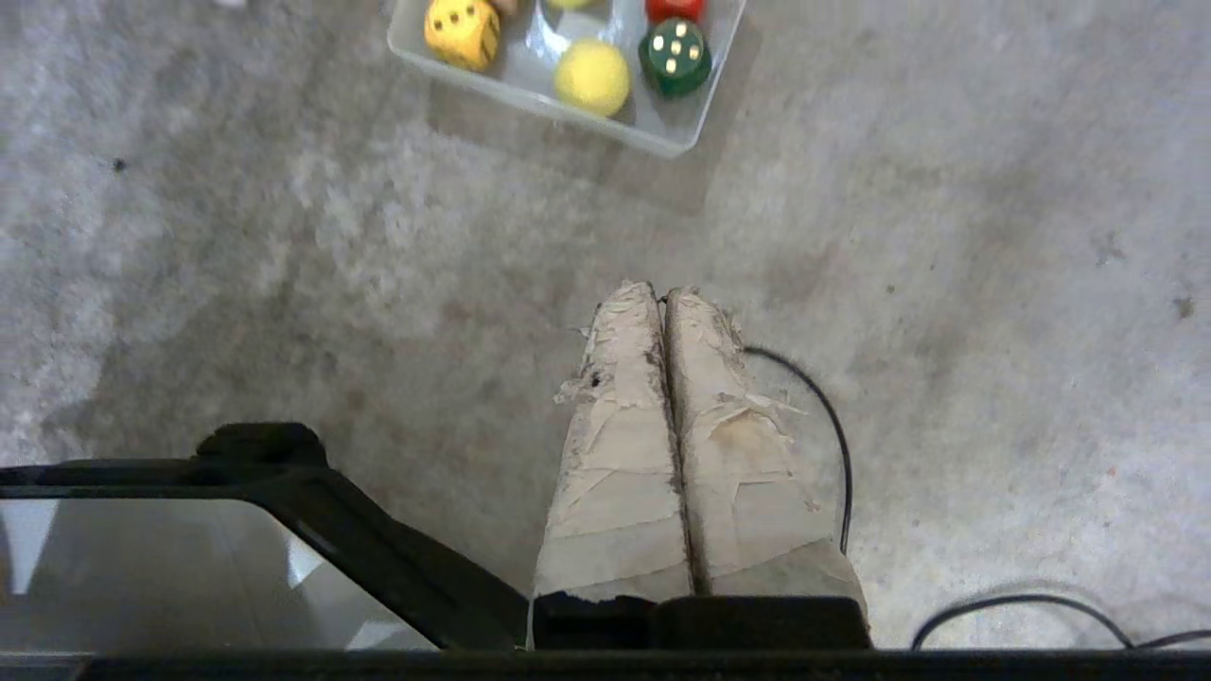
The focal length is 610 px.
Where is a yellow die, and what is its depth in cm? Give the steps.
Location: (463, 31)
Edge pixels: (424, 36), (500, 36)
Size in the image = 500 − 424 = 76 px
True size ≈ 6.3 cm
Depth = focal length × true size / size in the image = 610 × 6.3 / 76 = 50.6 cm
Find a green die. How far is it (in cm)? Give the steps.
Location: (675, 57)
Edge pixels: (643, 70), (707, 45)
Size in the image = √((707 − 643)² + (70 − 45)²) = 69 px
True size ≈ 5.5 cm
Depth = focal length × true size / size in the image = 610 × 5.5 / 69 = 48.6 cm
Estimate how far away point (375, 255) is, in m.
0.570
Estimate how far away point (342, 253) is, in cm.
57.1
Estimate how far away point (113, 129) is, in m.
0.577
